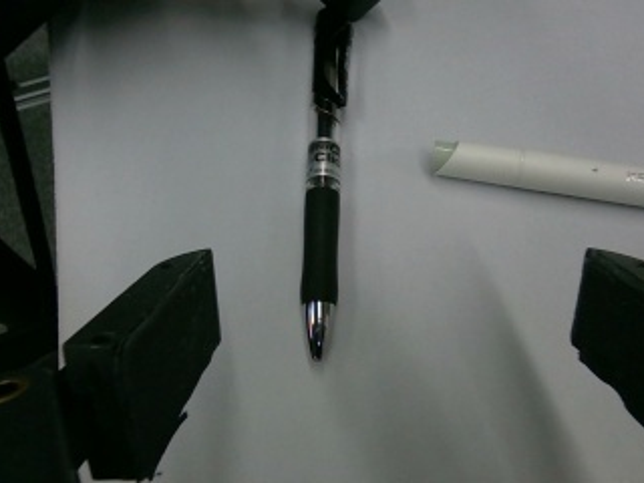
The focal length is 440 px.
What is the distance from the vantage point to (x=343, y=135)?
0.542ft

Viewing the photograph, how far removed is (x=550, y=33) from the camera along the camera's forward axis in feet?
0.57

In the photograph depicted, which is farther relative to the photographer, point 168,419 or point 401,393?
point 401,393

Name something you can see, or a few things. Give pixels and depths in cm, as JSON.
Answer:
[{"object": "white marker", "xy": [616, 182], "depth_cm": 13.2}, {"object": "black pen", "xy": [320, 224], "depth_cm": 14.4}]

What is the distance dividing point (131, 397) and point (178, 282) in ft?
0.07

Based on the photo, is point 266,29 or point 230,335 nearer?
point 230,335

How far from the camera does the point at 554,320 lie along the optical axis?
0.416ft

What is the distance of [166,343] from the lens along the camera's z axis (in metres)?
0.07

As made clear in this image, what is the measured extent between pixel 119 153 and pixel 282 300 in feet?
0.30

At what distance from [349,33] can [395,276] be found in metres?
0.10

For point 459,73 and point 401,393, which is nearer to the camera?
point 401,393

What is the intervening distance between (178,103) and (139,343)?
13.9cm

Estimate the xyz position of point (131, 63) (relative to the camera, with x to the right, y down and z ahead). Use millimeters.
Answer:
(-82, -77, 195)

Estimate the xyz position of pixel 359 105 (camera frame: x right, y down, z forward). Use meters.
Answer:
(0.015, -0.053, 0.170)

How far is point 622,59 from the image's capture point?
16.5cm

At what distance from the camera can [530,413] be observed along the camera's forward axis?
0.12 m

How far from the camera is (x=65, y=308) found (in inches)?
5.86

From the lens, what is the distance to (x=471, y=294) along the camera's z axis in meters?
0.13
